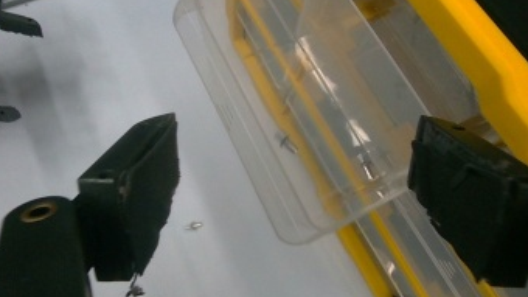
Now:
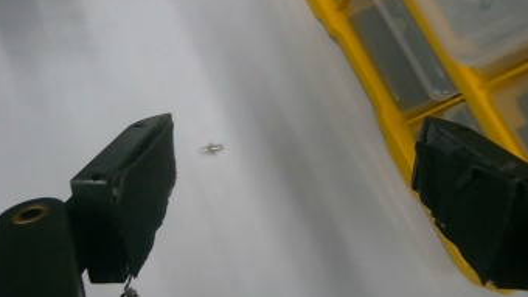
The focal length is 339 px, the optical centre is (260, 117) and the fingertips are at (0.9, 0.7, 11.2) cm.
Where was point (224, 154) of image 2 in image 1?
[203, 229]
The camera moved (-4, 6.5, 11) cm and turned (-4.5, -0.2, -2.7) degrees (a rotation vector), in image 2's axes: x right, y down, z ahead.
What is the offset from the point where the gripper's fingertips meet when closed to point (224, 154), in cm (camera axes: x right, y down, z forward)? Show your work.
Same point in image 1: (203, 229)
Lens distortion: small
Corrected for the turn = (203, 229) rotated by (4.5, 0.2, 2.7) degrees = (201, 197)
Shift in y = 197 − 154 = 43 px
Pixels from centre = 197 − 117 = 80 px
Depth = (focal length × move down − pixels from centre × move ahead) ÷ shift = (339 × 6.5 − 80 × 11) ÷ 43 = (2203.5 − 880) ÷ 43 = 1323.5 ÷ 43 = 30.8 cm
Right of the camera = (x − centre x) × depth ÷ focal length = (224 − 260) × 30.8 ÷ 339 = -3.3 cm
Down from the camera = (y − centre y) × depth ÷ focal length = (154 − 117) × 30.8 ÷ 339 = 3.4 cm
Offset = (right, down, depth) − fingertips = (-3.3, 3.4, 30.8) − (0.9, 0.7, 11.2) = (-4.2, 2.7, 19.6) cm
Between the fingers? no
